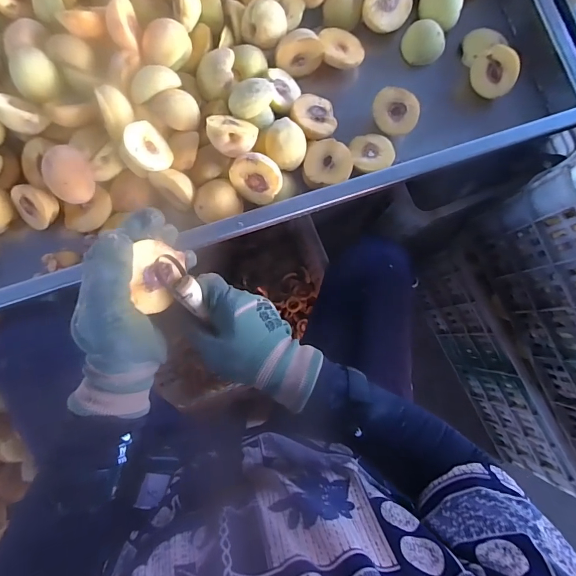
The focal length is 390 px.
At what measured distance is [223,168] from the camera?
47.3 cm

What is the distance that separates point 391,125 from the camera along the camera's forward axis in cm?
51.7

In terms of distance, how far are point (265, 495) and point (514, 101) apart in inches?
24.39

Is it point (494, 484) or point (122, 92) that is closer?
point (494, 484)

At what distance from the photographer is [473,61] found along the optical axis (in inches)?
21.48

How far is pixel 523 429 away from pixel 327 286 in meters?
0.525

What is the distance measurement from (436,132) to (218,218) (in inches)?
13.71

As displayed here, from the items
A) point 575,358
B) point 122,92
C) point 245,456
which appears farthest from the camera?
point 575,358

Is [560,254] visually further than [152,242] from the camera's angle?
Yes

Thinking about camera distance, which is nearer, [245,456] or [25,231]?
[245,456]

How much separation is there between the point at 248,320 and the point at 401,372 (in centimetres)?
25.0

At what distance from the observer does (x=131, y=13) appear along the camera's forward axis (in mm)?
477

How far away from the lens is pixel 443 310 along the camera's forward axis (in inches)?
33.24

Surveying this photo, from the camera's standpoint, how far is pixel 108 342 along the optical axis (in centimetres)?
28.4

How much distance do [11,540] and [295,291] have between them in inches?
21.83

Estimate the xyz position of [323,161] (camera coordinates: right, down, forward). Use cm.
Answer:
(4.6, -16.2, 49.4)

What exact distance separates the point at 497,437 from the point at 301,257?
1.972 ft

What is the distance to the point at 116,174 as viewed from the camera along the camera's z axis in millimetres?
486

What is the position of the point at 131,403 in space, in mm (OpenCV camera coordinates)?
(-127, 94, 315)

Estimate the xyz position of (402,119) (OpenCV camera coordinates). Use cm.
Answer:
(15.3, -22.7, 51.8)

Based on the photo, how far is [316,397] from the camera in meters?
0.330

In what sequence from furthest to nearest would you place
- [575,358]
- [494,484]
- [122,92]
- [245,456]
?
[575,358] > [122,92] > [245,456] > [494,484]

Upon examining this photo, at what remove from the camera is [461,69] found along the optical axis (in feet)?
1.858
